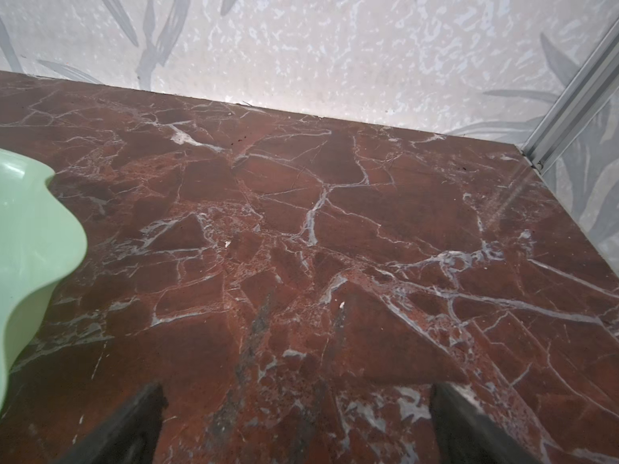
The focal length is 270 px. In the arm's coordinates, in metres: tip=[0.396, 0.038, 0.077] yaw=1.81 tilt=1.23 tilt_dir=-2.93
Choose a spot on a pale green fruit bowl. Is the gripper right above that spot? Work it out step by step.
Pale green fruit bowl: pixel (3, 241)
Spot straight below the gripper: (280, 436)
Gap right in the image ≈ -0.183 m
Gap up in the image ≈ 0.092 m
Image right, in the arm's axes = (cos(yaw), sin(yaw)) = (cos(1.81), sin(1.81)) = (-0.237, 0.972)
Image up, in the arm's axes = (-sin(yaw), cos(yaw)) = (-0.972, -0.237)
Move = gap right · image right + gap up · image up = -0.183 · (-0.237, 0.972) + 0.092 · (-0.972, -0.237) = (-0.046, -0.200) m
Goal = tip + move = (0.396, 0.038) + (-0.046, -0.200) = (0.350, -0.162) m
Distance to move = √((-0.046)² + (-0.200)²) = 0.205 m
Lined up (within 0.02 m)? 0.205 ≥ 0.02, so no
